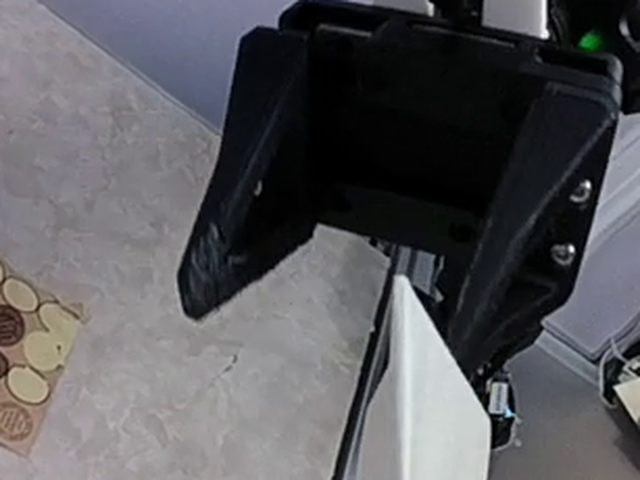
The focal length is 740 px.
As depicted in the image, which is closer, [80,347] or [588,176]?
[588,176]

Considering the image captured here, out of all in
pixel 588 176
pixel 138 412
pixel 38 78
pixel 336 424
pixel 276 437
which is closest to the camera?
pixel 588 176

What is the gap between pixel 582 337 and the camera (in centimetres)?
82.0

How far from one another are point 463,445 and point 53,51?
2.025 ft

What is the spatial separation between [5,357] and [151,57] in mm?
454

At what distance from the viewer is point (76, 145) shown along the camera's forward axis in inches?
22.52

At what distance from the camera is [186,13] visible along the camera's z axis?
0.74 m

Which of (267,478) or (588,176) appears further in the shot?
(267,478)

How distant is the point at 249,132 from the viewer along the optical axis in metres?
0.18

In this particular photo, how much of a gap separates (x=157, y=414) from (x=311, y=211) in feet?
0.92

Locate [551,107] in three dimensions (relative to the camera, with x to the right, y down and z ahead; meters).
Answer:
(0.057, -0.033, 0.174)

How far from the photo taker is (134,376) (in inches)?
17.94

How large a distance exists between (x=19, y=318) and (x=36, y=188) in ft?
0.41

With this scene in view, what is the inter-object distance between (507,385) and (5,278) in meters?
0.46

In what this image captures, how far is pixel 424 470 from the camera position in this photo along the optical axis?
0.343ft

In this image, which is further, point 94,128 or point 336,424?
point 94,128

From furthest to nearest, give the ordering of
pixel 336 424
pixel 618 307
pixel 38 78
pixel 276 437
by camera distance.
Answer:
pixel 618 307, pixel 38 78, pixel 336 424, pixel 276 437

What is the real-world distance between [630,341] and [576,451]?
0.625 ft

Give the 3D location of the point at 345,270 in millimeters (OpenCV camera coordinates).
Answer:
(23, 28, 673)

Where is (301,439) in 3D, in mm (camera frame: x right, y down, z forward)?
(-14, 138, 501)

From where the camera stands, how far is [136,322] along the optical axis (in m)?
0.49

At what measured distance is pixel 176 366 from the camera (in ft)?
1.58

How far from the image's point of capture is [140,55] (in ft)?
2.54
